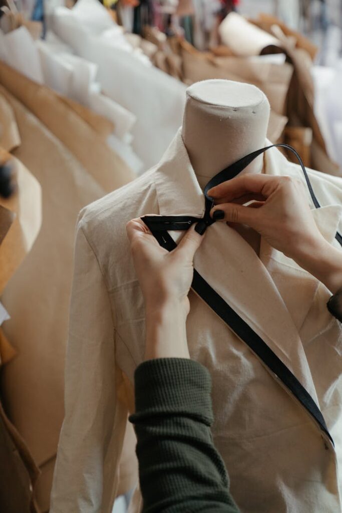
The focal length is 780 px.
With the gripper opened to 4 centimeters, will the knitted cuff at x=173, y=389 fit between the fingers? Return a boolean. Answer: false
